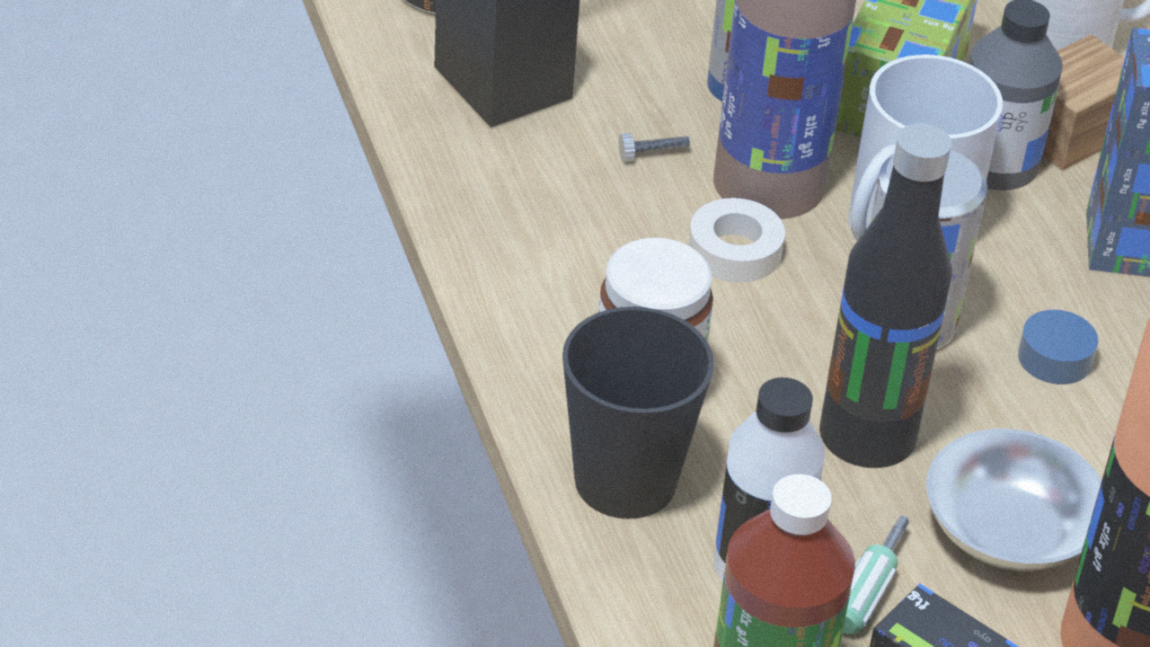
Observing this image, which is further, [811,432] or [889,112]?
[889,112]

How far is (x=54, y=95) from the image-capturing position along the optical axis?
10.476 ft

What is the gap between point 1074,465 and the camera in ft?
5.191

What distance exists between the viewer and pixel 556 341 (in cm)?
167.1

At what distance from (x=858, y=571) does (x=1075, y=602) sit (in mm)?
123

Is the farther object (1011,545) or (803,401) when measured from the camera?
(1011,545)

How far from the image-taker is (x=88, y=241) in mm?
3009

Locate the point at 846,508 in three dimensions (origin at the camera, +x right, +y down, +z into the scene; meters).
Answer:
(0.161, 0.109, 1.582)

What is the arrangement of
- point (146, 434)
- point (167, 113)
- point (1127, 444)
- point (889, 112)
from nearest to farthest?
point (1127, 444)
point (889, 112)
point (146, 434)
point (167, 113)

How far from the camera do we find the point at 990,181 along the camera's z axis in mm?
1799

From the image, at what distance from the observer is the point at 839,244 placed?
69.02 inches

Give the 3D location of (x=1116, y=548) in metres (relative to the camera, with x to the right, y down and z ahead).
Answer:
(0.290, 0.120, 1.427)

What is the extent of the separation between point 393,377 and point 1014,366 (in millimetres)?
1291

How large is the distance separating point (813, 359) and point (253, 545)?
114.4cm

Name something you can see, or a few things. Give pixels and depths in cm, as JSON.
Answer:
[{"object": "bowl", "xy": [1013, 498], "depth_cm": 159.0}, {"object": "bottle", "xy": [891, 312], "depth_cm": 151.9}]

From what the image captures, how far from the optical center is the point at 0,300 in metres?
2.931

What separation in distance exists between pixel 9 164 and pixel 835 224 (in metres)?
1.571

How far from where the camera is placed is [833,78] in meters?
1.701
